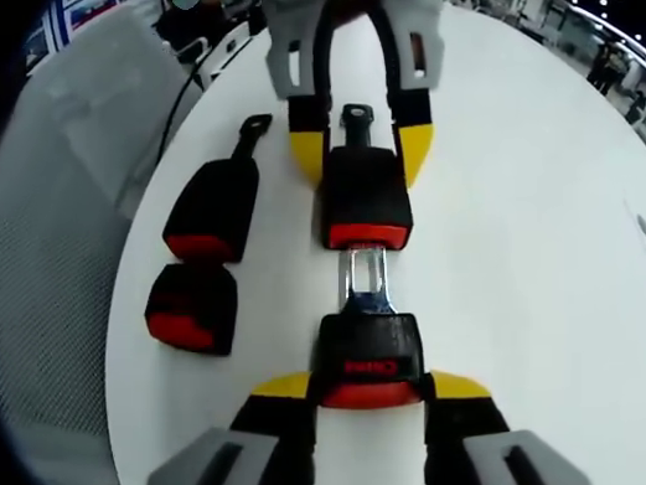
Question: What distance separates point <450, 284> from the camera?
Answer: 14.6 cm

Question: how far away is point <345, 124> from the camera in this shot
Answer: 21.1 cm

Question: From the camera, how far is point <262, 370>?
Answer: 12.9 cm

